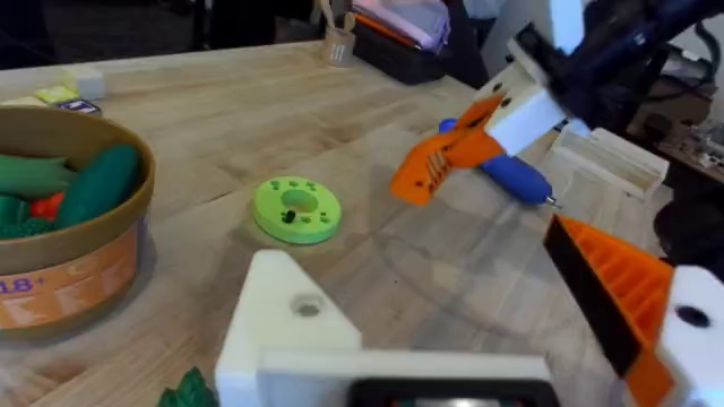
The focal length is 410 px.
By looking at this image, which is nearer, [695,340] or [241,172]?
[695,340]

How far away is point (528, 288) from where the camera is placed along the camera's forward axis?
0.444m

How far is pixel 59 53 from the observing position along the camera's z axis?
7.494 ft

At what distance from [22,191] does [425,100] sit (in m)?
0.677

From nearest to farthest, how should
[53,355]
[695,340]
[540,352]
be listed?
1. [695,340]
2. [53,355]
3. [540,352]

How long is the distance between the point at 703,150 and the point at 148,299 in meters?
2.129

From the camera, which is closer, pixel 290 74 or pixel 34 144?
pixel 34 144

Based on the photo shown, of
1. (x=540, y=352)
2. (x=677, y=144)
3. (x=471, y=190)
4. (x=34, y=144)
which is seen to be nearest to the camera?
(x=34, y=144)

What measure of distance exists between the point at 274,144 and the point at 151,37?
2835 mm

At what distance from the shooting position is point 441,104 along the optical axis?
2.688 ft

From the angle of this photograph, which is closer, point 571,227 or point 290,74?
point 571,227

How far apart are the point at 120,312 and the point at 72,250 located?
88mm

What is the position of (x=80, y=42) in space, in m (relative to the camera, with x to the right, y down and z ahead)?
(-1.670, -0.994, 2.473)

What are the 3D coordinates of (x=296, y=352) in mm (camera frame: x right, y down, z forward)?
(-15, 34, 97)

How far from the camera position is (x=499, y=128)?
1.085 feet

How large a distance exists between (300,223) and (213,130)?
20.7cm

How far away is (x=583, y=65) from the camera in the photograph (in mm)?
295

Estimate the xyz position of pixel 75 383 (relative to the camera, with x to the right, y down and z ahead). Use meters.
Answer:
(-0.172, 0.107, 0.250)

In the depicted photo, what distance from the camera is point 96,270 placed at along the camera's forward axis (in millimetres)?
247

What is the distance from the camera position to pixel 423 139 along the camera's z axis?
666 mm

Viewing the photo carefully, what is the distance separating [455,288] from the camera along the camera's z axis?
0.411 meters

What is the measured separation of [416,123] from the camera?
708mm

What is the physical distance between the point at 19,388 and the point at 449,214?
0.427 metres
